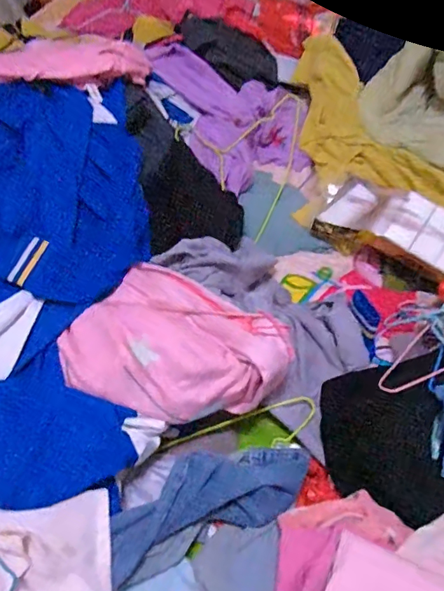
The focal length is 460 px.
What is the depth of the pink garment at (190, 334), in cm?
64.2
